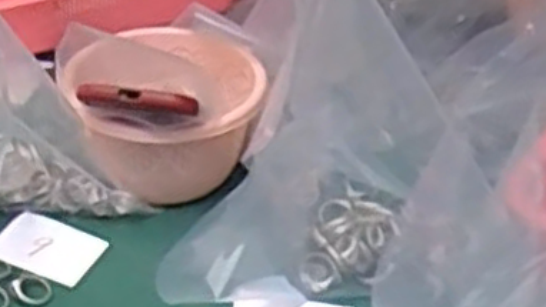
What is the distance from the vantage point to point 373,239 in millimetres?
653

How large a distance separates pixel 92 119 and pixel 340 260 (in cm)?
19.1

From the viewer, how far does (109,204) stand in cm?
68.4

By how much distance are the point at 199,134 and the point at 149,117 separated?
38 mm

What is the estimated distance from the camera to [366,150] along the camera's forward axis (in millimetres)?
755

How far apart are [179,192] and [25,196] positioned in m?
0.114

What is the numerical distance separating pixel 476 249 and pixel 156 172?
0.711 feet

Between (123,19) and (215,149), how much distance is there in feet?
0.837

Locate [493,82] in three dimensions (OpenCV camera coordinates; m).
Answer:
(0.171, -0.057, 0.775)

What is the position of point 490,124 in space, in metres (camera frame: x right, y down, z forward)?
(0.165, -0.023, 0.760)

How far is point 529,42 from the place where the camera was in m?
0.779

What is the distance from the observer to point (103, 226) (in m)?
0.679

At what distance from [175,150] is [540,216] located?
236mm

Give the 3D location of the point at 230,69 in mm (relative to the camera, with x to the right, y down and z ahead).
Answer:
(-33, -66, 741)

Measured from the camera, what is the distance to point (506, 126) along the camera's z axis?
2.489 ft

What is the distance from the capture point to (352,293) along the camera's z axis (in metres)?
0.638

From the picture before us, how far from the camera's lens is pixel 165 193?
68.6cm

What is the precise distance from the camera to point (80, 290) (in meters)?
0.626
